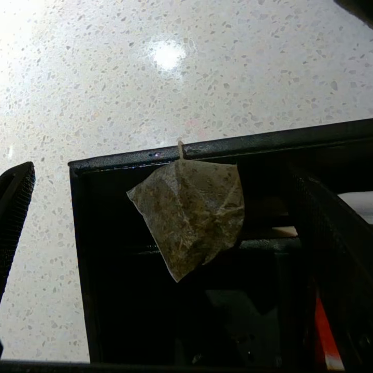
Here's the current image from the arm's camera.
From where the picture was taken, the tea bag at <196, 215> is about 118 millimeters away.
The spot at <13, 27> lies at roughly 283 millimeters from the camera.
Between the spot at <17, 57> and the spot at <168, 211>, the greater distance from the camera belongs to the spot at <17, 57>.
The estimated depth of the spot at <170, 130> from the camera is 227 millimeters.
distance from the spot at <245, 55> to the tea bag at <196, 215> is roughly 149 millimeters
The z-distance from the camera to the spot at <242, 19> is 230 millimeters.
